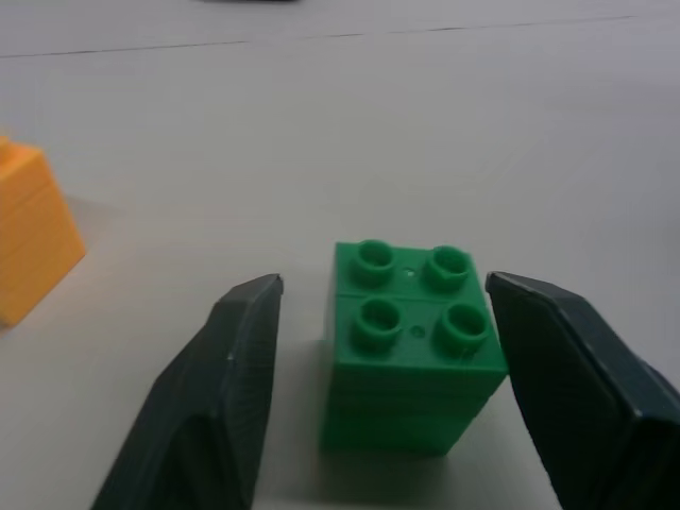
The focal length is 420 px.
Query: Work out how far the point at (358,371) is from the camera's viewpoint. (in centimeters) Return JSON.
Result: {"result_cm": 7.8}
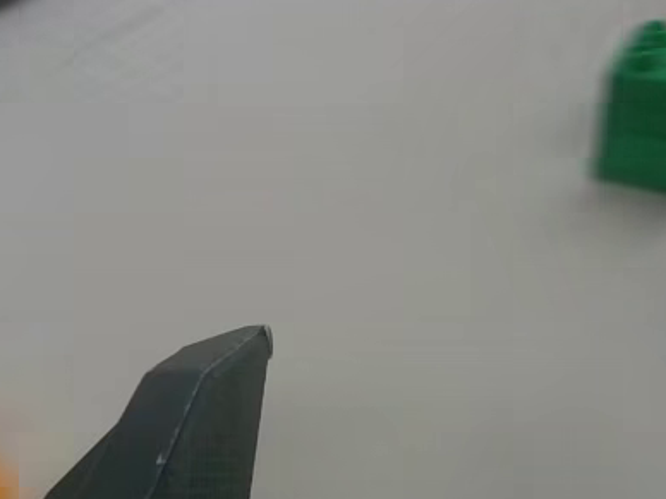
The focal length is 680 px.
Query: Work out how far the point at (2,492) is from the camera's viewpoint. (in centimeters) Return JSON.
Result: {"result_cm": 14.5}
